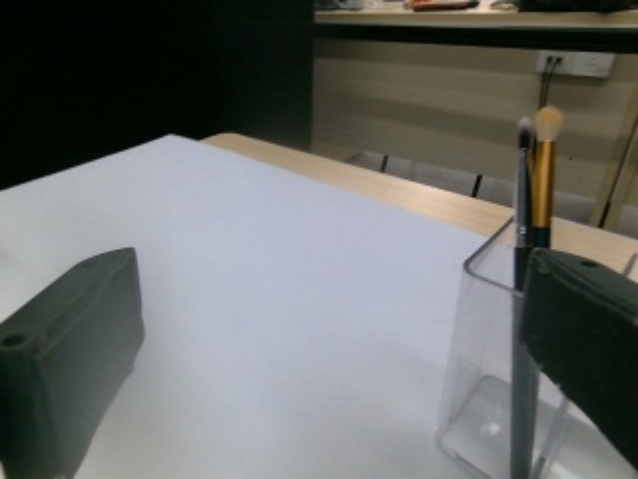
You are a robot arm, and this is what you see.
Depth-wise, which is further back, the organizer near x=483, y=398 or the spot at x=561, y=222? the spot at x=561, y=222
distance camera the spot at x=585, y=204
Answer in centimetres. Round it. ~140 centimetres
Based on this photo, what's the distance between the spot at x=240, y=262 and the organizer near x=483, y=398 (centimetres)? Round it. ~21 centimetres
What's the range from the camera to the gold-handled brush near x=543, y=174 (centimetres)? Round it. ~18 centimetres
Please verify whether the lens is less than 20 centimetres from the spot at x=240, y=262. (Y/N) N
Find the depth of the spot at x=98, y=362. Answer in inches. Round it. ~3 inches
